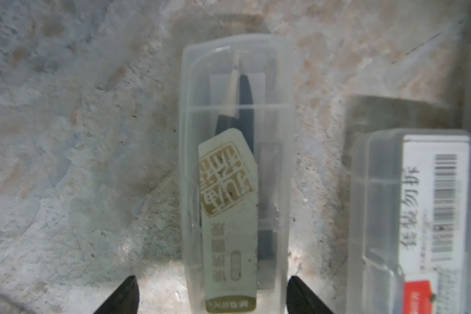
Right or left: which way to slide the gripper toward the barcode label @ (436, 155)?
right
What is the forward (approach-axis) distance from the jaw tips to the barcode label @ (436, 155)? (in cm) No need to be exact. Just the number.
1
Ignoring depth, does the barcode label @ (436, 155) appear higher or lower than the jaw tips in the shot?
higher
